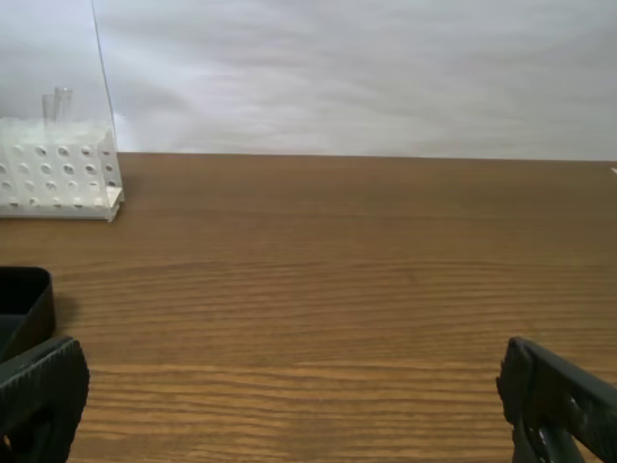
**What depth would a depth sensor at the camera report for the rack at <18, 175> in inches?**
17 in.

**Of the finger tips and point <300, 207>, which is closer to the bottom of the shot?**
The finger tips.

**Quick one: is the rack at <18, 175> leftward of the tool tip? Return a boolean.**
true

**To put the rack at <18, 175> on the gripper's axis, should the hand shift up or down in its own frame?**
Down.

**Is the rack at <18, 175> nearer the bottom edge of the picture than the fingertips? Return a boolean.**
False.

